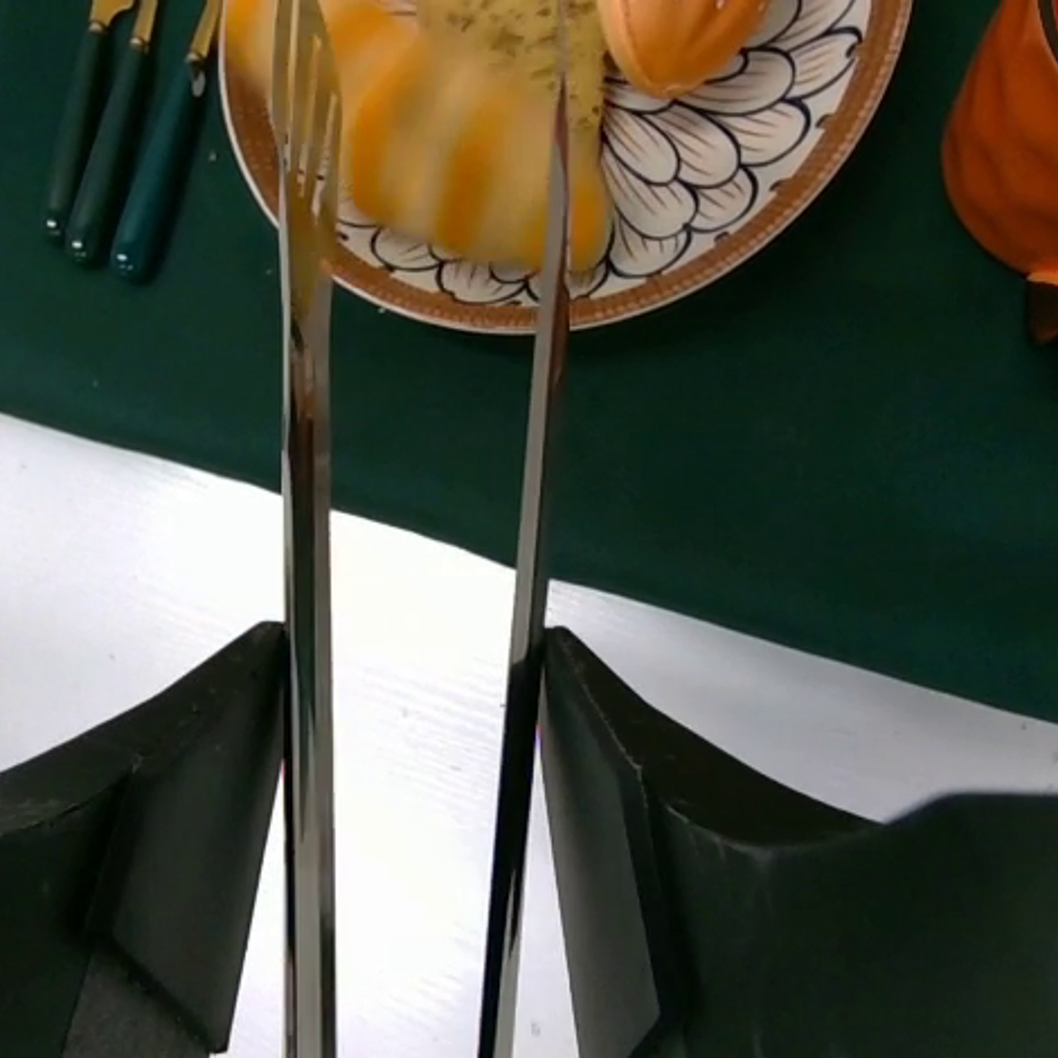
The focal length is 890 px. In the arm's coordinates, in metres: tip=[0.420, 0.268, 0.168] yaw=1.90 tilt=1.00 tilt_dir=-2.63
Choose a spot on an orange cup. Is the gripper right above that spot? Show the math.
Orange cup: pixel (1043, 158)
Where the gripper would land: (548, 636)
Offset right in the image ~ 0.126 m
Offset up in the image ~ 0.112 m
Image right, in the arm's axes = (cos(yaw), sin(yaw)) = (cos(1.90), sin(1.90)) = (-0.323, 0.946)
Image up, in the arm's axes = (-sin(yaw), cos(yaw)) = (-0.946, -0.323)
Move = offset right * image right + offset up * image up = 0.126 * (-0.323, 0.946) + 0.112 * (-0.946, -0.323) = (-0.147, 0.083) m
Target = tip + move = (0.420, 0.268) + (-0.147, 0.083) = (0.273, 0.351) m
Distance to move = sqrt((-0.147)**2 + 0.083**2) = 0.169 m
Lined up (within 0.02 m)? 0.169 >= 0.02, so no
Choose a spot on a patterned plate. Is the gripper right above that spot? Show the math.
Patterned plate: pixel (712, 169)
Where the gripper would land: (548, 636)
Offset right in the image ~ 0.053 m
Offset up in the image ~ 0.140 m
Image right, in the arm's axes = (cos(yaw), sin(yaw)) = (cos(1.90), sin(1.90)) = (-0.323, 0.946)
Image up, in the arm's axes = (-sin(yaw), cos(yaw)) = (-0.946, -0.323)
Move = offset right * image right + offset up * image up = 0.053 * (-0.323, 0.946) + 0.140 * (-0.946, -0.323) = (-0.150, 0.005) m
Target = tip + move = (0.420, 0.268) + (-0.150, 0.005) = (0.270, 0.273) m
Distance to move = sqrt((-0.150)**2 + 0.005**2) = 0.150 m
Lined up (within 0.02 m)? 0.150 >= 0.02, so no
